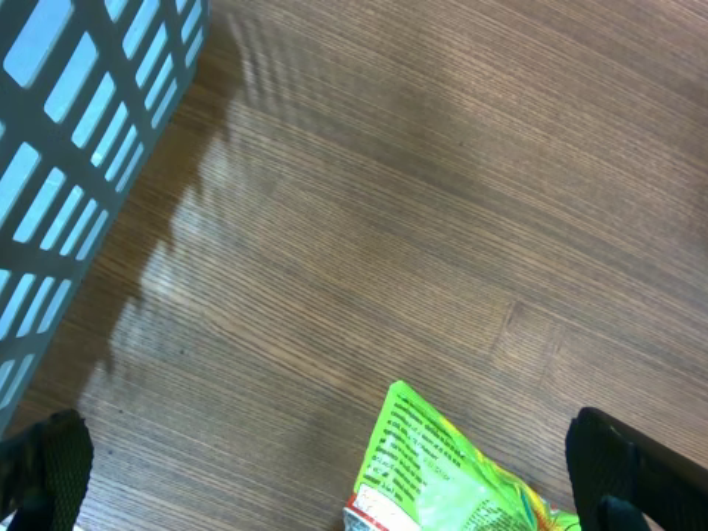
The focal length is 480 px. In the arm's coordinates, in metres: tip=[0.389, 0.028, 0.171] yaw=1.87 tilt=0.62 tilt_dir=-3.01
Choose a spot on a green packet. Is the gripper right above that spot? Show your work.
Green packet: at (429, 486)
Spot straight below the gripper: (292, 375)
Gap right in the image ≈ 0.072 m
Gap up in the image ≈ -0.055 m
Image right, in the arm's axes = (cos(yaw), sin(yaw)) = (cos(1.87), sin(1.87)) = (-0.295, 0.956)
Image up, in the arm's axes = (-sin(yaw), cos(yaw)) = (-0.956, -0.295)
Move = gap right · image right + gap up · image up = 0.072 · (-0.295, 0.956) + (-0.055) · (-0.956, -0.295) = (0.031, 0.085) m
Goal = tip + move = (0.389, 0.028) + (0.031, 0.085) = (0.420, 0.113) m
Length of the move = √(0.031² + 0.085²) = 0.090 m
Lined up (within 0.02 m)? 0.090 ≥ 0.02, so no
